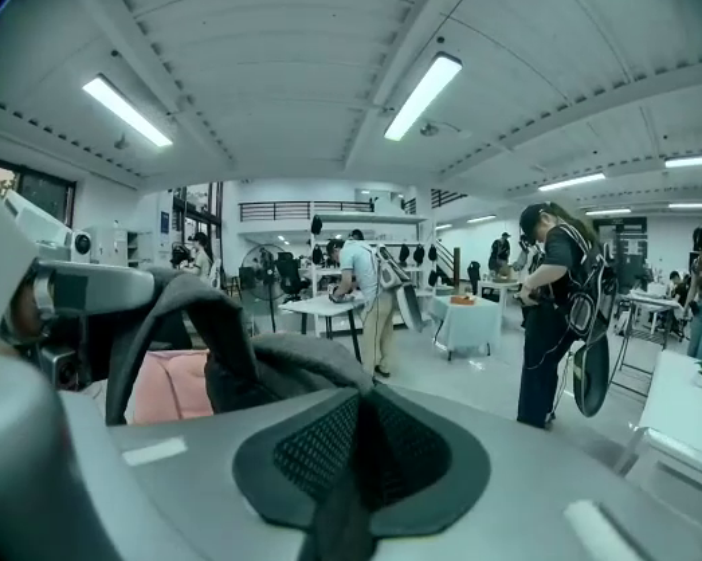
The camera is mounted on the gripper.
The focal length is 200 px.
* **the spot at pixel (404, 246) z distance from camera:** 132 inches
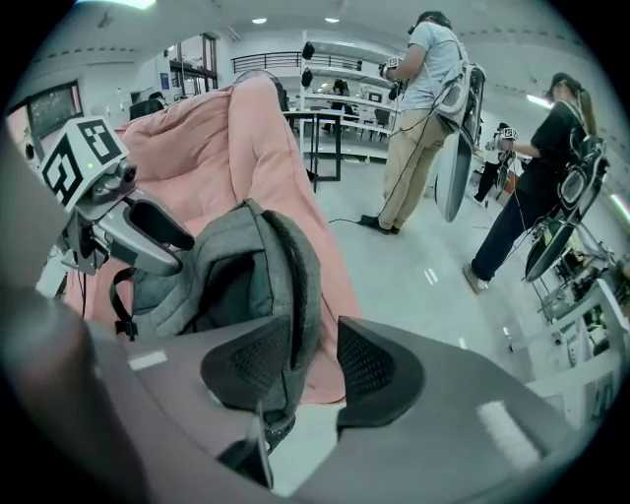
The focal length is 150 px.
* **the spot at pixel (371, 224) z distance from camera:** 50 inches
